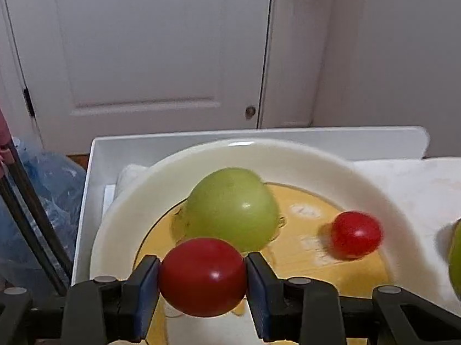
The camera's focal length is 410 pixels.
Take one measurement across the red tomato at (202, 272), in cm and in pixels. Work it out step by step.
Actual size ~ 2.8 cm
Edges: (202, 237), (202, 317)
Apparent size = 317 - 237 = 80 px
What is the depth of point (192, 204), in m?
0.23
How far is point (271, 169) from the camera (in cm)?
29.4
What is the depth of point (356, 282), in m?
0.24
